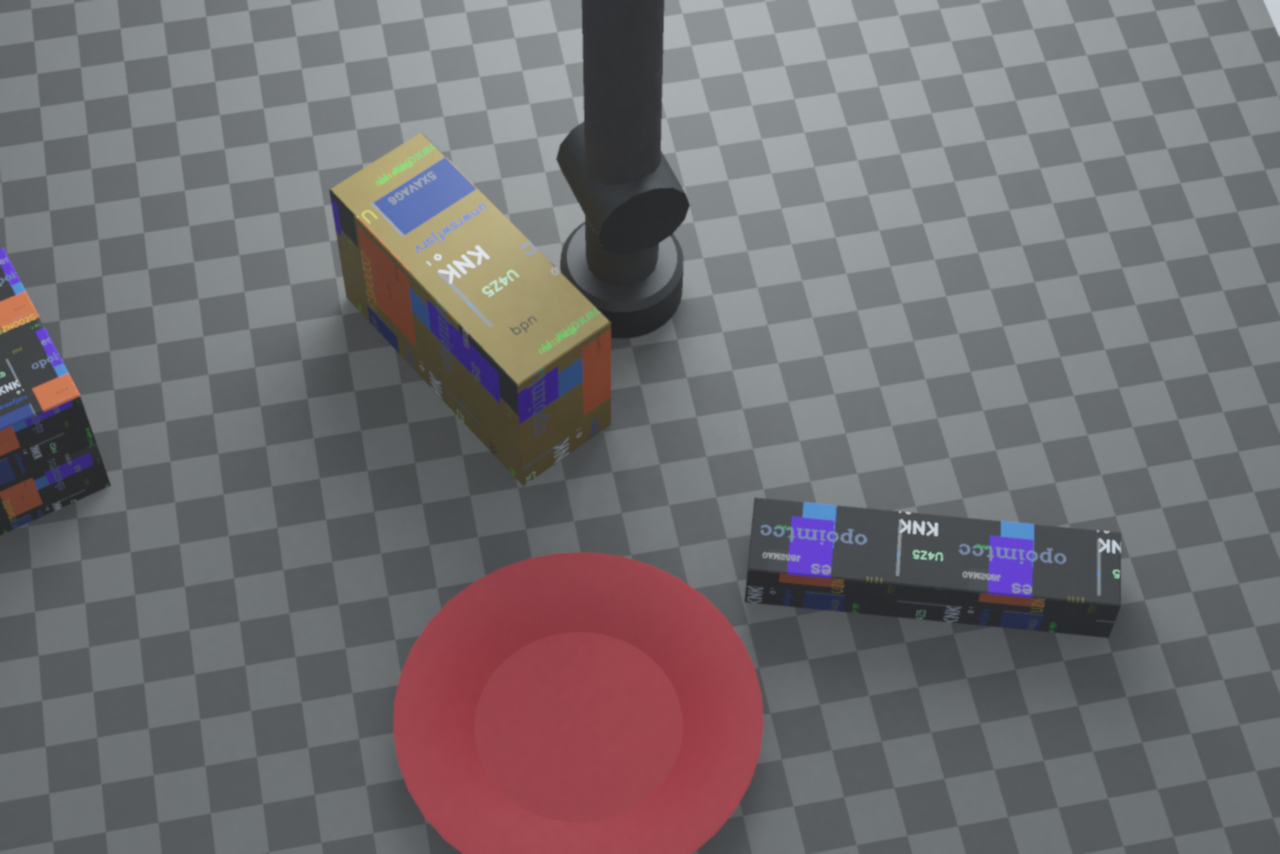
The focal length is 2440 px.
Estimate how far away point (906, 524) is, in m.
1.304
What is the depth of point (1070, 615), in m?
1.294
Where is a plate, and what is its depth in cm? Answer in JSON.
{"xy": [578, 712], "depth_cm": 128.1}
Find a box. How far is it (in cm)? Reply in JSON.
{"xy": [474, 307], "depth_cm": 129.4}
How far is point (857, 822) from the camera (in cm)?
125.5
